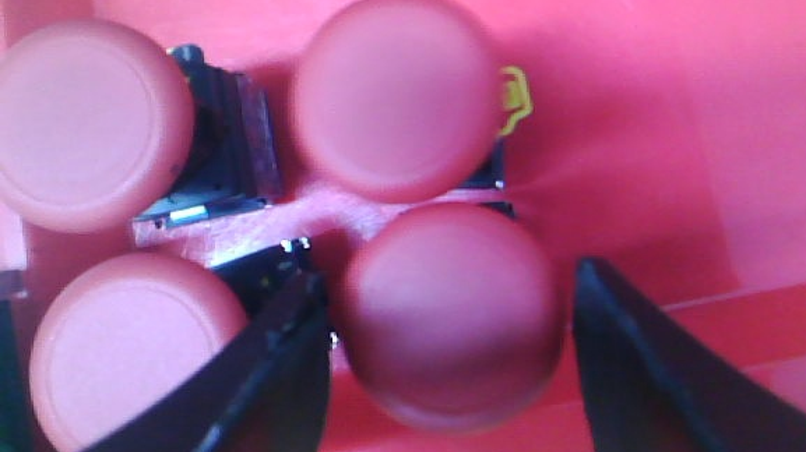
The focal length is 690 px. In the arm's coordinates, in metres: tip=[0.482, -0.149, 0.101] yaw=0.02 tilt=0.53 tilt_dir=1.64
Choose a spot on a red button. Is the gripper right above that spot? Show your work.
Red button: at (456, 315)
Where the gripper would land: (460, 320)
Error right in the image ≈ -0.001 m
Error up in the image ≈ 0.001 m
Image right, in the arm's axes = (cos(yaw), sin(yaw)) = (cos(0.02), sin(0.02)) = (1.000, 0.020)
Image up, in the arm's axes = (-sin(yaw), cos(yaw)) = (-0.020, 1.000)
Move = error right · image right + error up · image up = -0.001 · (1.000, 0.020) + 0.001 · (-0.020, 1.000) = (-0.001, 0.001) m
New position = tip + move = (0.482, -0.149) + (-0.001, 0.001) = (0.481, -0.148) m
Distance to move = √((-0.001)² + 0.001²) = 0.001 m
Lined up (within 0.02 m)? 0.001 < 0.02, so yes
